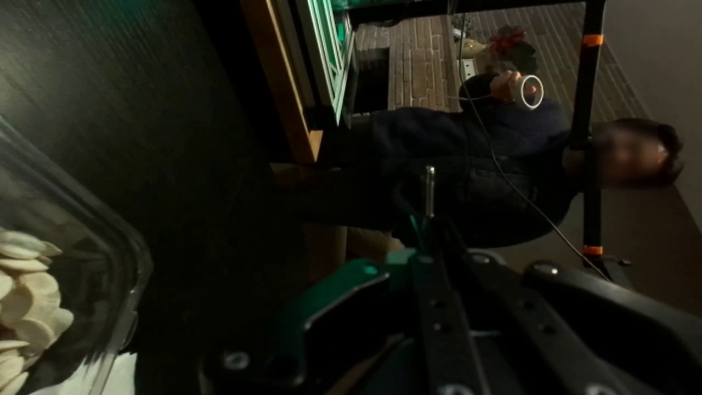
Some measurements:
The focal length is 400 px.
When the spot at pixel (525, 49) and the spot at pixel (126, 337) are compared by camera distance, the farther is the spot at pixel (525, 49).
Relative to the camera, the spot at pixel (325, 34) sits at a depth of 1.8 feet.
The distance between the lens and the spot at pixel (264, 202) is 1.7 feet.
In this image, the depth of the spot at pixel (621, 17) is roughly 10.7 feet.
The spot at pixel (437, 32) appears at a camera distance of 11.5 feet.
Measured from the camera, the spot at pixel (647, 80) is 9.6 feet away.
A string stretched from the spot at pixel (525, 49) to the spot at pixel (126, 337) would measure 11.8 feet.
The 3D distance between the spot at pixel (621, 17) and the spot at pixel (264, 202) comes to 12.6 feet.
